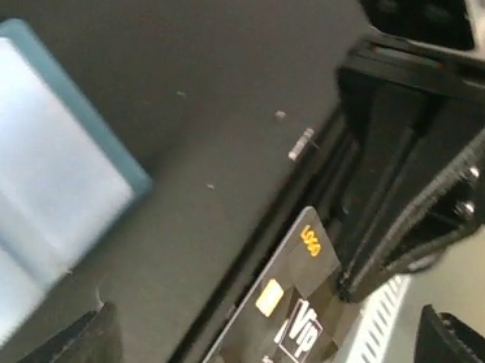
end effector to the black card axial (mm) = 42
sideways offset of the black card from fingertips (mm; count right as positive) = +5
